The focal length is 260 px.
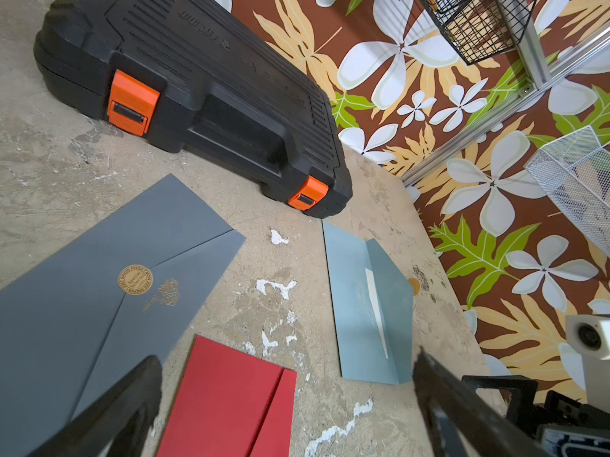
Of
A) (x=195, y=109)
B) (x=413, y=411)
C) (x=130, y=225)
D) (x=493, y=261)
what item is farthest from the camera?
(x=493, y=261)

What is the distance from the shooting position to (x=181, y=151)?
11.91 inches

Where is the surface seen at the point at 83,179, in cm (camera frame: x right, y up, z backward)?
(-19.7, 4.1, -21.5)

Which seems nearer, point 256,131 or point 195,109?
point 195,109

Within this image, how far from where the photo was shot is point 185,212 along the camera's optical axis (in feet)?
0.874

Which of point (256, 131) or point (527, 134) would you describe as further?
point (527, 134)

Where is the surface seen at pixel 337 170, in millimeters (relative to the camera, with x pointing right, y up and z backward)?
(47, 80, -377)

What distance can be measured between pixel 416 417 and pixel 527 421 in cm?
12.7

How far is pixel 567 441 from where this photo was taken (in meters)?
0.187

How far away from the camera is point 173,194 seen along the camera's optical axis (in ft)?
0.878

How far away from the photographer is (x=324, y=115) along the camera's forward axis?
44.9cm

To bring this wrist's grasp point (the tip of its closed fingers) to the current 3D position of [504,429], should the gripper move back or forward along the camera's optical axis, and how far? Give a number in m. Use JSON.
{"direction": "back", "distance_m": 0.031}

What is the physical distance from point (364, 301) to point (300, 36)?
0.468 m

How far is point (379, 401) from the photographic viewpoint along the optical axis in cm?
32.7

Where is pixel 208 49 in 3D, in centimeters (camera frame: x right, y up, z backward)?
(-11.9, 20.6, -30.5)

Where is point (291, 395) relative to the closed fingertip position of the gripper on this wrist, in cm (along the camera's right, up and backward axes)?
(-0.8, -10.2, -15.3)

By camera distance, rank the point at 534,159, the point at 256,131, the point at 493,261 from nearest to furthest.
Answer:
the point at 256,131
the point at 534,159
the point at 493,261

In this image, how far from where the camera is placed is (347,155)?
647mm

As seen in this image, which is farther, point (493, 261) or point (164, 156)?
point (493, 261)

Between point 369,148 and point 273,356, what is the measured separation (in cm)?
64.7

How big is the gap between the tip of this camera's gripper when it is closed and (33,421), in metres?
0.166

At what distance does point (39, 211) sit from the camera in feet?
0.606

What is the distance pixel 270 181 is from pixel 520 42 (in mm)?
633

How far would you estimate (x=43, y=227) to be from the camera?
0.182 meters

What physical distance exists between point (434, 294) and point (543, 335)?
246 millimetres

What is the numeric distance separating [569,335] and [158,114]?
44.4cm

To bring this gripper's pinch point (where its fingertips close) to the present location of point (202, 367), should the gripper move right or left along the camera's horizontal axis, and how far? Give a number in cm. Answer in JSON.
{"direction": "left", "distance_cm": 8.0}
